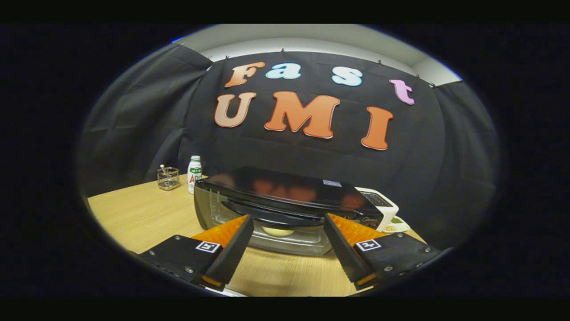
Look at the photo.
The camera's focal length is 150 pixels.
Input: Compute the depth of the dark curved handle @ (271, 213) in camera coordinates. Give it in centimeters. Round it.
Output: 23 centimeters.
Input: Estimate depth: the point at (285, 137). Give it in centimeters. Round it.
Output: 84 centimeters.
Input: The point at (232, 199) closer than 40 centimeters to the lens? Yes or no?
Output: Yes.
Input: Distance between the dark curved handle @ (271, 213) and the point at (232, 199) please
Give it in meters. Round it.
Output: 0.08 meters.
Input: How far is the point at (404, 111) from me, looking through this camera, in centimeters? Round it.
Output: 64 centimeters.
